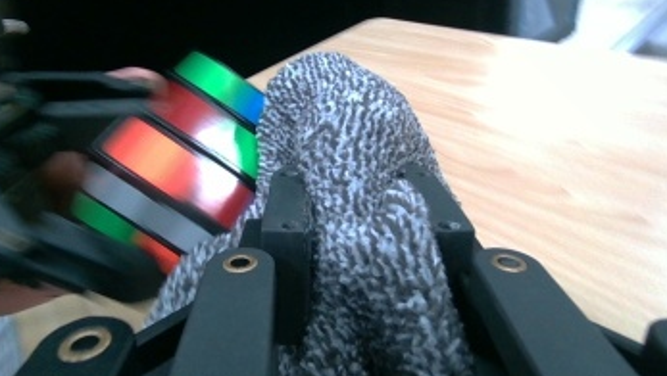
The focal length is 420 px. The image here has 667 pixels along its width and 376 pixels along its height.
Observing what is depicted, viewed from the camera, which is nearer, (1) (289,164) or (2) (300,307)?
(2) (300,307)

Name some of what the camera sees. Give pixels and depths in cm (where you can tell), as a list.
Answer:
- cloth [362,221]: 7.6 cm
- cube [183,158]

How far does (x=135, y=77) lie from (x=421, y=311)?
0.178m

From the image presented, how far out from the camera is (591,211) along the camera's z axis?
295 mm

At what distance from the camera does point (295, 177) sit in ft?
0.291

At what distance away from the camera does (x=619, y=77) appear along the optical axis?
420mm

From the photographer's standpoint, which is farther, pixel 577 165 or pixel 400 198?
pixel 577 165

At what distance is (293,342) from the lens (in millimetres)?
73

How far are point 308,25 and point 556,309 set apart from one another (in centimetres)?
129.7

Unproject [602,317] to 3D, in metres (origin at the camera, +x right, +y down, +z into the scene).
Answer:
(0.147, 0.071, 0.236)

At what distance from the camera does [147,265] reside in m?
0.128

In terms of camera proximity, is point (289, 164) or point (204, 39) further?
point (204, 39)

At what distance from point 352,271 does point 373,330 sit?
0.010 meters

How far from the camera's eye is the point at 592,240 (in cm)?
27.6

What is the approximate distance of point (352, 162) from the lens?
84 mm

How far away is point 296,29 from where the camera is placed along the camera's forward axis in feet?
4.008

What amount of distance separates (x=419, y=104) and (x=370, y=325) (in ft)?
1.306

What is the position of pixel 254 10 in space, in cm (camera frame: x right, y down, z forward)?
(-21.2, -47.9, 109.7)
